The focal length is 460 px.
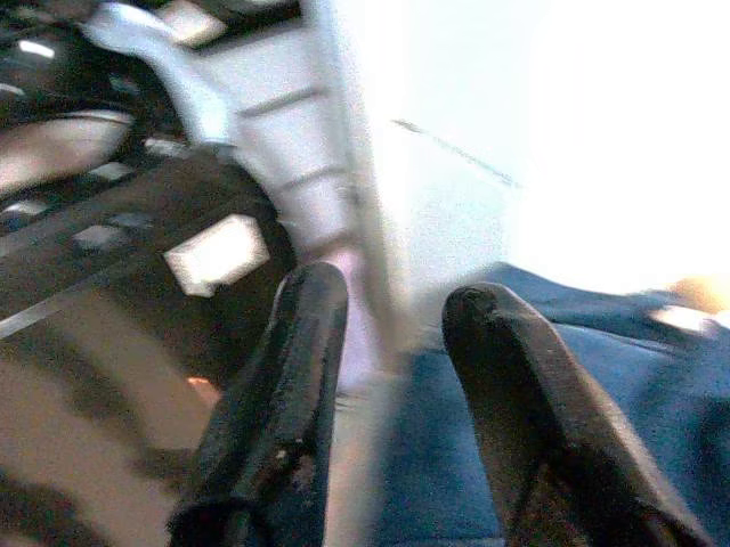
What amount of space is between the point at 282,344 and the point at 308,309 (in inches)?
0.41

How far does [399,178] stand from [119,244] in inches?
8.20

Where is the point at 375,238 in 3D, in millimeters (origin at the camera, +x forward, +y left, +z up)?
(372, -9, 24)

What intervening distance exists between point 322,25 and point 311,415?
0.281 meters

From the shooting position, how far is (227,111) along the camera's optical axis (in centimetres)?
41.0

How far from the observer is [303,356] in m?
0.067

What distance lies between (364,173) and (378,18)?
0.107m

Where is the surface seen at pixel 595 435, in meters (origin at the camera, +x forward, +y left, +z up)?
(0.059, -0.029, -0.021)

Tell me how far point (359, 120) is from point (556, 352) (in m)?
0.262

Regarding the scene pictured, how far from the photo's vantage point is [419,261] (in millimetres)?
349

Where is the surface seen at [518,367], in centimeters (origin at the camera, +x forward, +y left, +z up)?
(6.9, -2.3, -1.5)

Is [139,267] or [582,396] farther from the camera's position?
[139,267]

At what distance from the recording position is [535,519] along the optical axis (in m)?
0.064

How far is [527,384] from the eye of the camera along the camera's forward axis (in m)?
0.066

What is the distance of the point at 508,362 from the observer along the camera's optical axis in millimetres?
71

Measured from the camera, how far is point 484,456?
84mm

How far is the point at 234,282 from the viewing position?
1.343ft

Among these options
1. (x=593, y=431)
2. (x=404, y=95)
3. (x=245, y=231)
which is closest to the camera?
(x=593, y=431)

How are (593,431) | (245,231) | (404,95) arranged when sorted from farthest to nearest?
(245,231), (404,95), (593,431)

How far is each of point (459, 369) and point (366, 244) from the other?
0.970 ft

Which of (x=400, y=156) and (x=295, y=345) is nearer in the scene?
(x=295, y=345)

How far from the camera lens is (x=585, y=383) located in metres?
0.066

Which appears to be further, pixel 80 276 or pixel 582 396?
pixel 80 276
